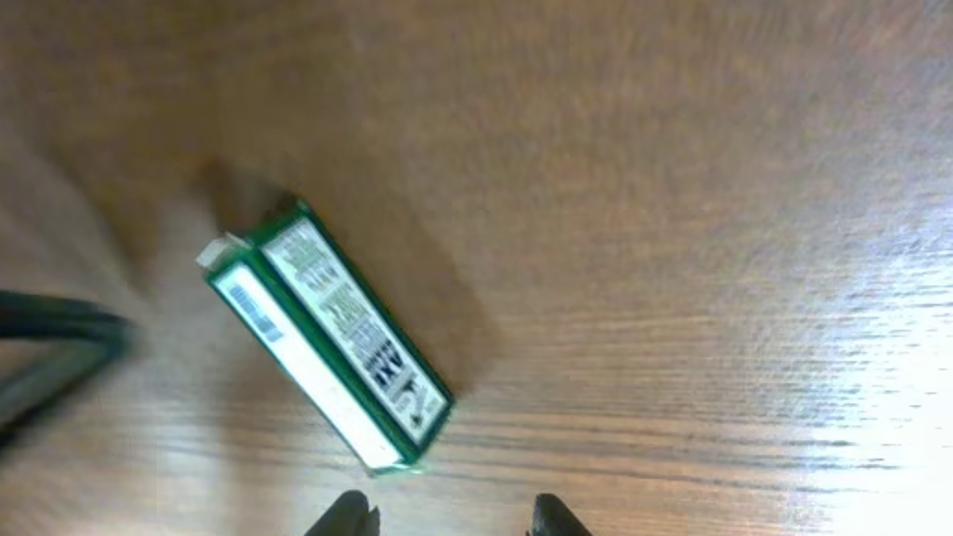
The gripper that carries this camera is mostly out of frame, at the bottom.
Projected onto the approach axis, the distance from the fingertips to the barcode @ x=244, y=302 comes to 10.2 cm.
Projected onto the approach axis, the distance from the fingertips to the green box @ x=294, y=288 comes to 10.6 cm.
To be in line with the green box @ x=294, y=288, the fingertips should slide 5.0 cm to the left.
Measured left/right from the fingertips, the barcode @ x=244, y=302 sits 6.5 cm to the left.
